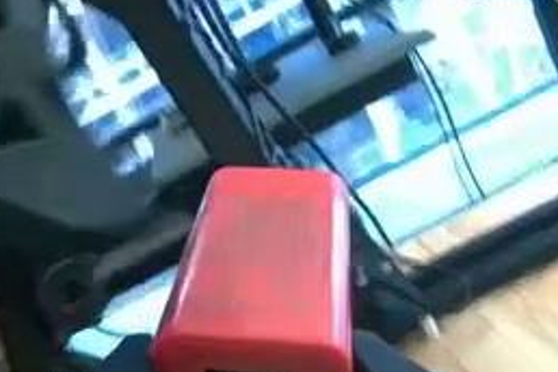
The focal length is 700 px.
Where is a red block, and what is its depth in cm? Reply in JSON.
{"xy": [256, 306], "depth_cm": 9.3}
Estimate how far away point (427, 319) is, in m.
0.521
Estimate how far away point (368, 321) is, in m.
0.546
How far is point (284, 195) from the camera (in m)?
0.118
